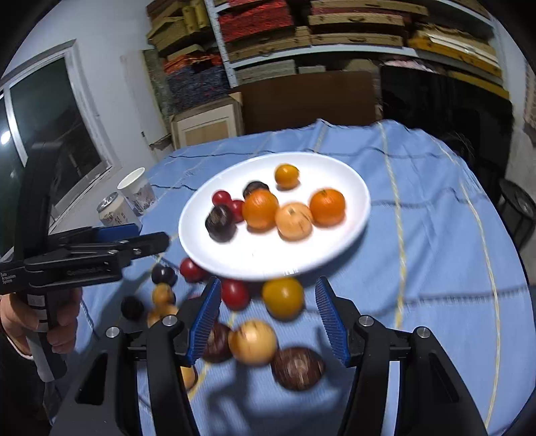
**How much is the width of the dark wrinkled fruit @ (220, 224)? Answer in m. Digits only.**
0.038

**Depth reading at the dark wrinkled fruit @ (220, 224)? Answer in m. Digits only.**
0.248

